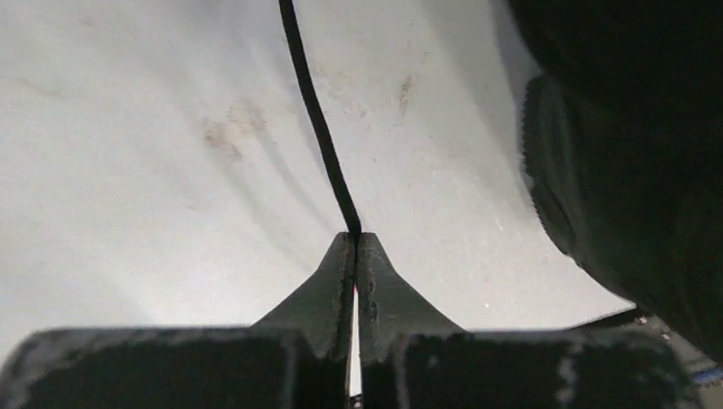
So how far away from us is the shoe at (670, 83) in this picture?
A. 127 millimeters B. 187 millimeters C. 86 millimeters
C
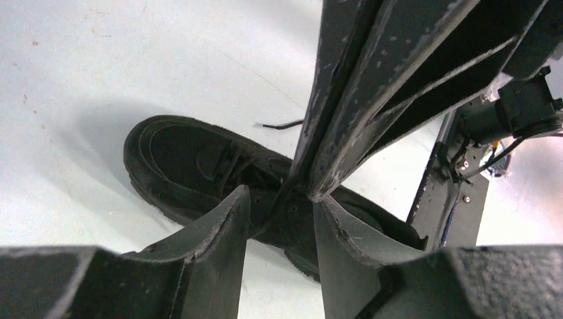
So how far away from us is the spot at pixel (441, 80) in this picture?
A. 85 millimeters B. 55 millimeters
A
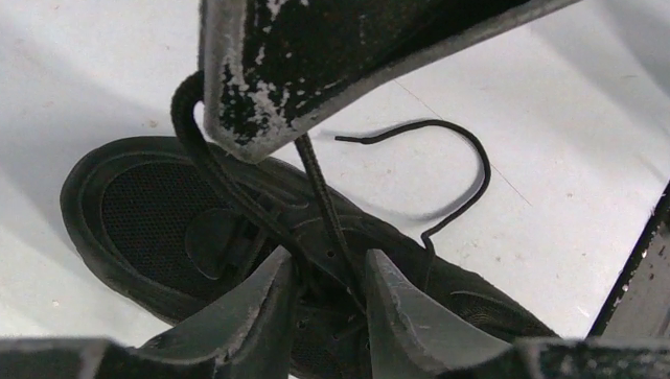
So how far away from us is the spot at pixel (1, 306) in this picture?
A. 71 millimeters B. 126 millimeters C. 224 millimeters
C
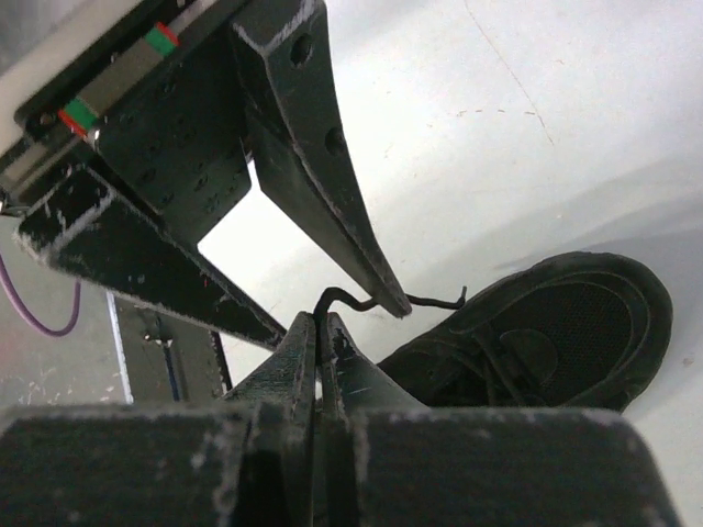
So how far away from us is the spot at pixel (281, 305) in this picture?
A. 400 millimeters B. 577 millimeters
A
